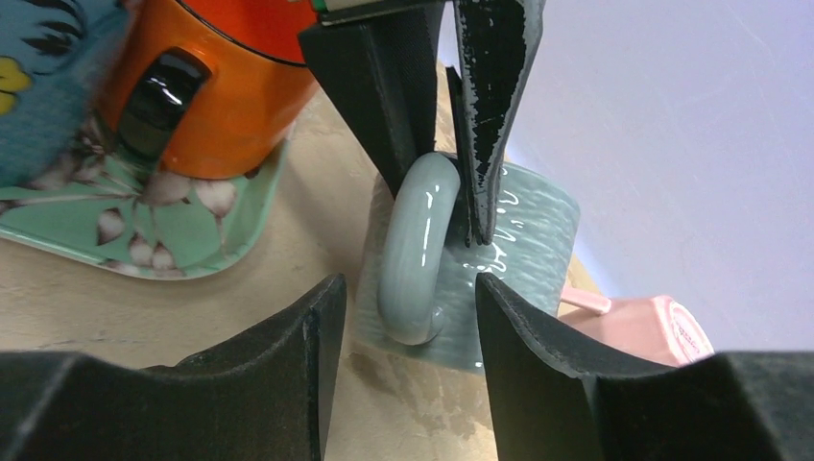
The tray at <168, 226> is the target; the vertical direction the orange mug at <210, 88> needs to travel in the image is down.
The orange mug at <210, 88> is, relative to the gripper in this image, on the left.
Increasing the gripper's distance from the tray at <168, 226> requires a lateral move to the right.
